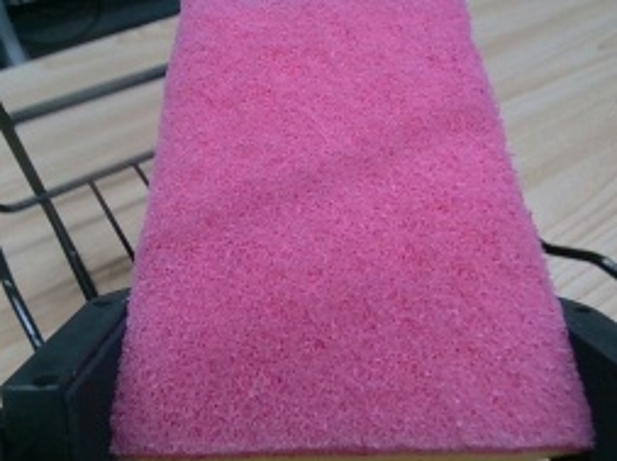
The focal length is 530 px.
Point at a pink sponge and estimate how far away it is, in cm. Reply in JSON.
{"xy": [347, 332], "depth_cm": 7.2}
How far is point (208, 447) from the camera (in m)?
0.067
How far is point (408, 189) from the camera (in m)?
0.085
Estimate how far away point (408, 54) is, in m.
0.101
